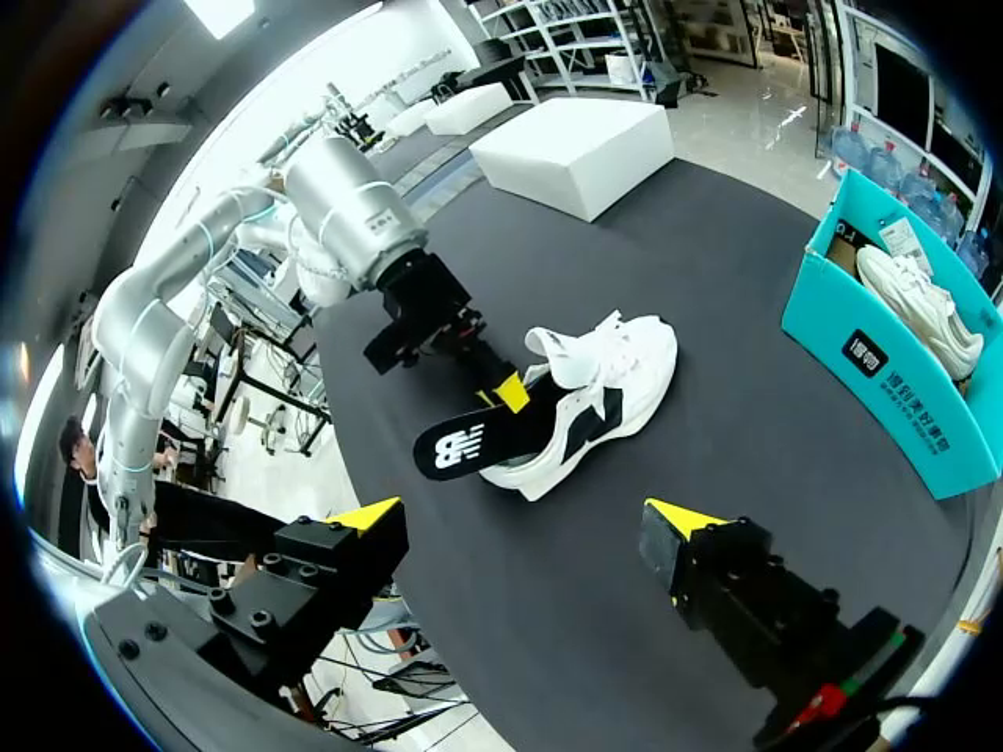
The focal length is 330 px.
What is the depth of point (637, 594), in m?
0.310
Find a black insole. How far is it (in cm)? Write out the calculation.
Position in the image: (472, 442)
Edges: (482, 408), (505, 460)
Size in the image = √((505 − 482)² + (460 − 408)²) = 57 px
Physical size ≈ 6.2 cm
Distance = focal length × physical size ÷ size in the image = 330 × 6.2 ÷ 57 = 35.9 cm
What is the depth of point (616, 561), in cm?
33.6
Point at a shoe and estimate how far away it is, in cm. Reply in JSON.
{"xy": [615, 372], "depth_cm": 35.2}
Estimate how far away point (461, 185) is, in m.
0.861
